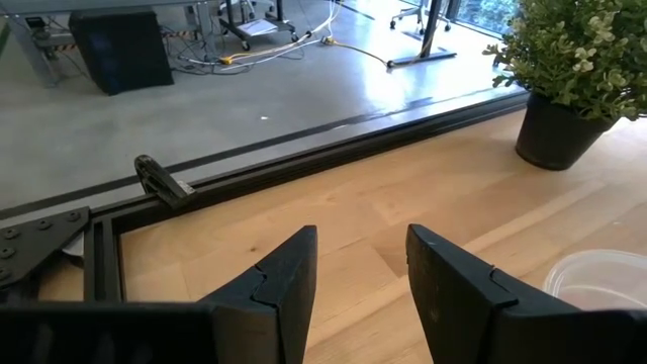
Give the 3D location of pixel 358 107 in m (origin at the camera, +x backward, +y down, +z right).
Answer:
(-2.242, -0.529, 0.218)

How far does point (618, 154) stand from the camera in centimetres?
41.9

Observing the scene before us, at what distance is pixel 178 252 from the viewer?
0.881ft

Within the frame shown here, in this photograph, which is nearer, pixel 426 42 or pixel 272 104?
pixel 272 104

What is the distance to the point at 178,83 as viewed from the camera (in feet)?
7.918

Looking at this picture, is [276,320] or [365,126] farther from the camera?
[365,126]

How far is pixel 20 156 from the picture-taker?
5.546 ft

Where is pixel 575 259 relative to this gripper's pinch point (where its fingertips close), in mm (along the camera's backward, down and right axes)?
(-64, 21, 124)

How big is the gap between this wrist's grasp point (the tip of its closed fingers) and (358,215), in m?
0.203

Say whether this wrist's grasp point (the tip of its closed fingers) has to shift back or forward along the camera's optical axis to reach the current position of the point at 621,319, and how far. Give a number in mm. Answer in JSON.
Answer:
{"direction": "back", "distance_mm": 76}

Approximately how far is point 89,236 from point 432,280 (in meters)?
0.275

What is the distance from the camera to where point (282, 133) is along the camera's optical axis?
195.6 cm

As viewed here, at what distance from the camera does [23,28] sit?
2.158 meters

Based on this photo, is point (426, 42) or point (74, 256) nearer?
point (74, 256)

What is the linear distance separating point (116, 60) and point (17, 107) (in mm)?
665

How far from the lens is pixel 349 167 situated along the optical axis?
1.204 feet

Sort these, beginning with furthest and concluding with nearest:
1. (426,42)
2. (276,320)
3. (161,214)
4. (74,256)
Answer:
(426,42), (161,214), (74,256), (276,320)

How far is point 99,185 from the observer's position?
1.546 m

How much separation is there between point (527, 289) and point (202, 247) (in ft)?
0.841

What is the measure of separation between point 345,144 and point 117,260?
0.246 metres

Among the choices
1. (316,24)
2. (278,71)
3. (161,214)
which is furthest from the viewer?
(316,24)

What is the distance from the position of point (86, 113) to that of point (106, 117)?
158mm

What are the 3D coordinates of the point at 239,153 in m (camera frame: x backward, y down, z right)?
(-1.788, -0.173, -0.478)

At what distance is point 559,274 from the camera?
0.167 metres

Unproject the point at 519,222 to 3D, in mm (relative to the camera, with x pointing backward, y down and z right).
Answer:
(-315, 37, 187)

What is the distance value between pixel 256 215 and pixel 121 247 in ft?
0.369

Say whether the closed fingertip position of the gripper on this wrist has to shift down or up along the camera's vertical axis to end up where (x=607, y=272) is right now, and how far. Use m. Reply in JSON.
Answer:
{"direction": "down", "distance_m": 0.029}
